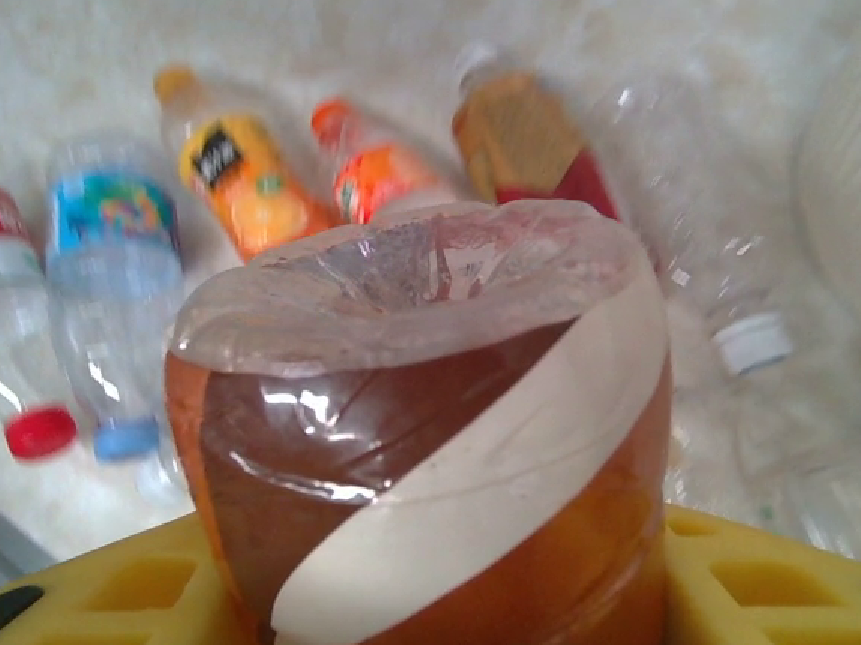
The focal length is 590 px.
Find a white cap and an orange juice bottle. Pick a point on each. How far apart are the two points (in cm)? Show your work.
White cap: at (755, 341), depth ≈ 27.1 cm
Orange juice bottle: at (231, 164), depth ≈ 33.7 cm
Gap across the image ≈ 28.5 cm
Depth gap = 33.7 - 27.1 = 6.6 cm
Straight-line distance = √(gap across the image² + depth gap²) = √(28.5² + 6.6²) = 29.3 cm
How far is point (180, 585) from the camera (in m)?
0.069
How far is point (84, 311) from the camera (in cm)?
32.5
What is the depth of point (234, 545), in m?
0.056
